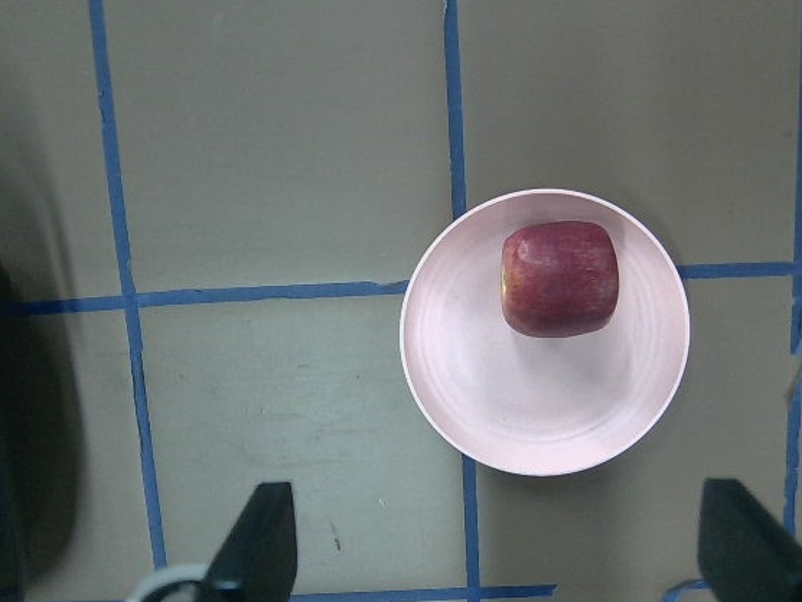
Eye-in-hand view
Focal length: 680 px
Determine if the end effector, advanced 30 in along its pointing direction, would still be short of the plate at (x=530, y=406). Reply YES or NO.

NO

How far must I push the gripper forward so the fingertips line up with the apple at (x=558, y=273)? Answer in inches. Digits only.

9.7

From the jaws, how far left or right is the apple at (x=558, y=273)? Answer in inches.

1.9 right

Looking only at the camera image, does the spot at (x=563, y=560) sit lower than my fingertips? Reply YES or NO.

YES

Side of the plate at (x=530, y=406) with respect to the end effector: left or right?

right

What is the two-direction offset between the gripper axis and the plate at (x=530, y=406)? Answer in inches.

1.6 right, 3.1 down

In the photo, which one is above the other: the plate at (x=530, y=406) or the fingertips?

the plate at (x=530, y=406)

